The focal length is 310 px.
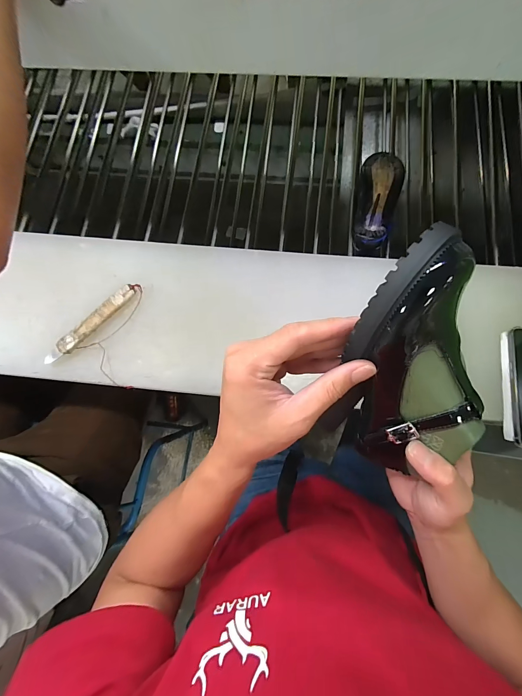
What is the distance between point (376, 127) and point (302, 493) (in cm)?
99.8

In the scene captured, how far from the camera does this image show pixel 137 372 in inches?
19.03

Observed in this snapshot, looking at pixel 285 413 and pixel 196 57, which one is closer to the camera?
pixel 285 413

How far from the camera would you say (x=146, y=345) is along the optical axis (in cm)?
48.5

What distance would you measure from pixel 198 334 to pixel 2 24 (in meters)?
0.34

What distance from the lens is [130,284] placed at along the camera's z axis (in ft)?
1.71

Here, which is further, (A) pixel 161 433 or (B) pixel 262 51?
(A) pixel 161 433

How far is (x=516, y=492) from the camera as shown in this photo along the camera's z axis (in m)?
1.03

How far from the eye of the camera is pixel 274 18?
0.886ft

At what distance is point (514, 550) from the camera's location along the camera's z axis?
0.94 meters

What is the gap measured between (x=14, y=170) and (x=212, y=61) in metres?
0.19

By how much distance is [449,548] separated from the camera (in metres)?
0.30

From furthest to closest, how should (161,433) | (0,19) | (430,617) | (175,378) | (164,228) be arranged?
(161,433)
(164,228)
(175,378)
(430,617)
(0,19)

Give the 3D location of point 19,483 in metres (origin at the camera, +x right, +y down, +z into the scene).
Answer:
(-0.372, 0.212, 0.521)

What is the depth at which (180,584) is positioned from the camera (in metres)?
0.34

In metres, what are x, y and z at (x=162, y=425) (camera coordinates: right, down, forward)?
(-0.364, 0.299, 1.226)

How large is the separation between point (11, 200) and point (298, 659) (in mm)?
383

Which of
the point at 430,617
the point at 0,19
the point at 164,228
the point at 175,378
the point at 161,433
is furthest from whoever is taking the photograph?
the point at 161,433

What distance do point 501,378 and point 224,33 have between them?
510mm

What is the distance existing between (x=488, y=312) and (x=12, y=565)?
74.1cm

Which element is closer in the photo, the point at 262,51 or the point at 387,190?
the point at 262,51

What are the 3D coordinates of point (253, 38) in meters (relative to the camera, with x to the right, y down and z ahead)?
(-0.004, -0.279, 0.280)

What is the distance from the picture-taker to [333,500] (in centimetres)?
46.0
